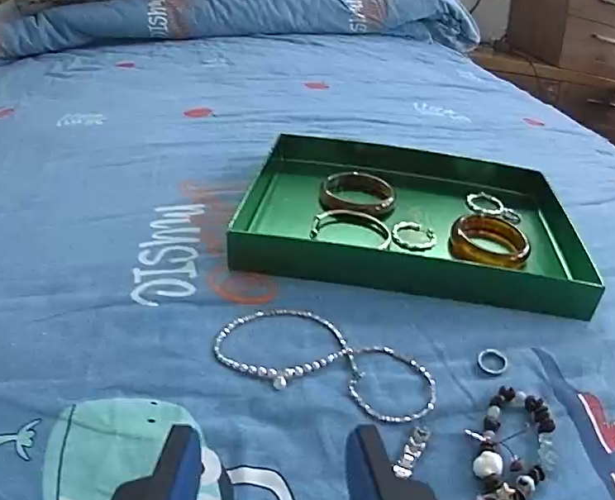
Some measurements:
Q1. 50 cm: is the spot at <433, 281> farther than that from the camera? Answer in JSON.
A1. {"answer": false}

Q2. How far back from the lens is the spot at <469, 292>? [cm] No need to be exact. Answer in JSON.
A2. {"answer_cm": 37}

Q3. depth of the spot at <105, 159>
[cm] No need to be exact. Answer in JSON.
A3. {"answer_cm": 57}

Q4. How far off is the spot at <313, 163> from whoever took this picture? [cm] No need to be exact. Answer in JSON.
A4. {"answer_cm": 56}

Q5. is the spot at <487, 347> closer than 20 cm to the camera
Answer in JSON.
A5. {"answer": false}

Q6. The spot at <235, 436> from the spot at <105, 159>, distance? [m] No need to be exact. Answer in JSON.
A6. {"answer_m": 0.42}

